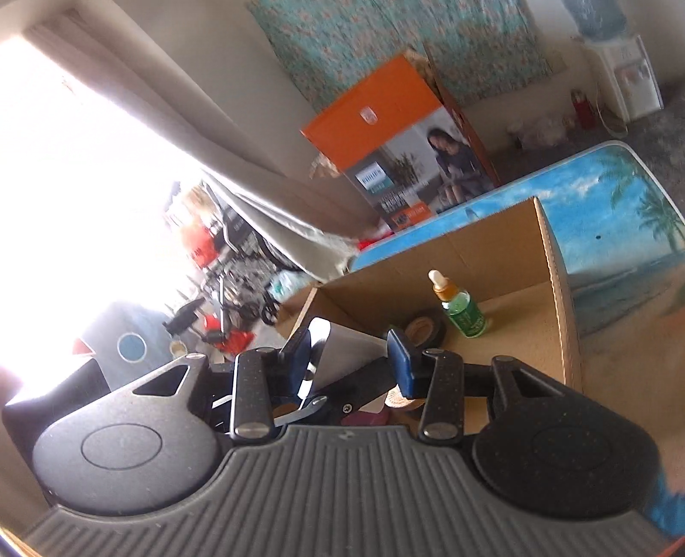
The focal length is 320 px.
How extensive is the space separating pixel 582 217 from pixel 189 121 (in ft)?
5.205

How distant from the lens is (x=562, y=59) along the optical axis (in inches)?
41.16

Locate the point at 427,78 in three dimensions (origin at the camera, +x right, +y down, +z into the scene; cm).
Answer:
(25.9, -59.3, 88.8)

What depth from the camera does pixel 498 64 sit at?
1.217m

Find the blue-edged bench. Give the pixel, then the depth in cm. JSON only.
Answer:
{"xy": [621, 223], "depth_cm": 29.0}

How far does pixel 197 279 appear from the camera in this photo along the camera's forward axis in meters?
2.315

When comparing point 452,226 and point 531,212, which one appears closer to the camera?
point 531,212

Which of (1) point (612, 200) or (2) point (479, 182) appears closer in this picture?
(1) point (612, 200)

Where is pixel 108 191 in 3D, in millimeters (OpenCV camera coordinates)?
(-1838, -555, 1941)

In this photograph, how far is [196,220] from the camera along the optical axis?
217.6cm

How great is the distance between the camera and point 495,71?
125.2 centimetres

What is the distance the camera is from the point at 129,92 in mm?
1142

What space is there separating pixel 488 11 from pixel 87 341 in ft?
10.185

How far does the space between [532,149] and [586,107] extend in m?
0.377

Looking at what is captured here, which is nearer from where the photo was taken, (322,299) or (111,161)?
(322,299)

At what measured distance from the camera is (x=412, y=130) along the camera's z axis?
996mm

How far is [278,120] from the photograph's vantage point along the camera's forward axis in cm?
151.4

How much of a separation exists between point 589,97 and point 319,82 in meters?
1.478
